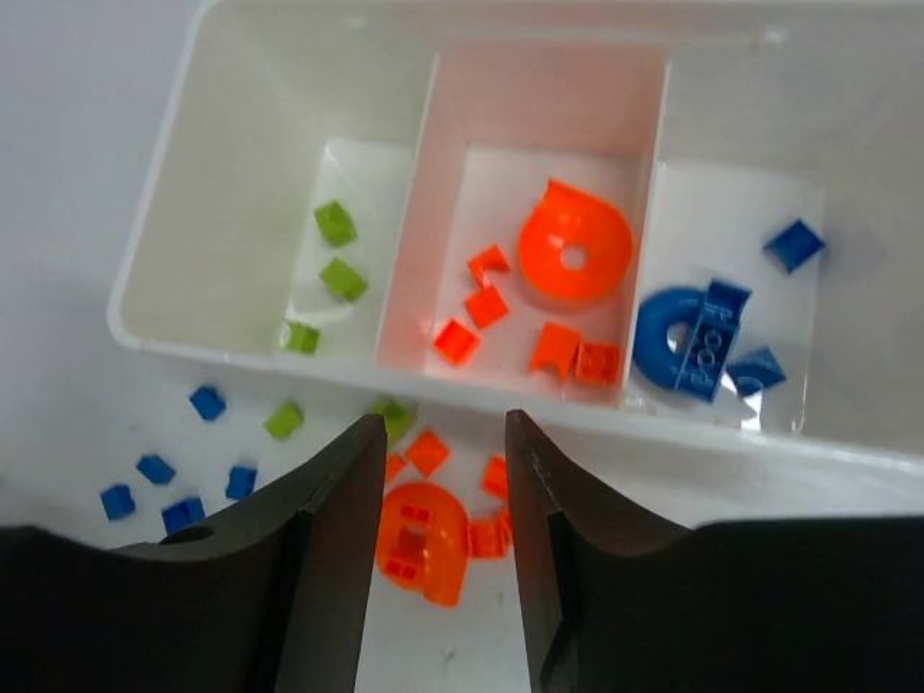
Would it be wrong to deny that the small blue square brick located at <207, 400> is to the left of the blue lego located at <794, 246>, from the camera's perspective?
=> yes
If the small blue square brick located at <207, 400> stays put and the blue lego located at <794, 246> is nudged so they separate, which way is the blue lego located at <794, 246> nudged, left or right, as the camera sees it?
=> right
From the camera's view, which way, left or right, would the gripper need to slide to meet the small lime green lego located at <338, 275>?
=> left
